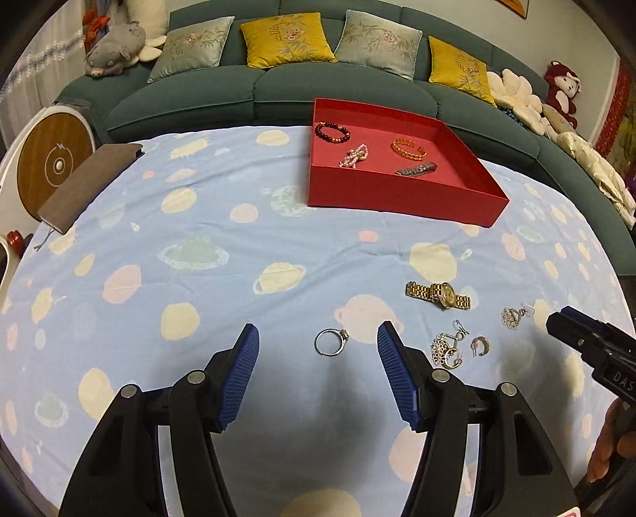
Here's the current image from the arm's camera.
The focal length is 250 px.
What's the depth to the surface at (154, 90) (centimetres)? 66.0cm.
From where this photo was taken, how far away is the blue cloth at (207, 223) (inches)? 8.9in.
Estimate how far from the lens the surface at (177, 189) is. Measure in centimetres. 25.6cm.
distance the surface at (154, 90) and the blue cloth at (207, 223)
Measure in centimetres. 102.2cm.
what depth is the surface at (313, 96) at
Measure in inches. 28.0in.
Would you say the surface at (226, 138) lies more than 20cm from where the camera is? Yes.
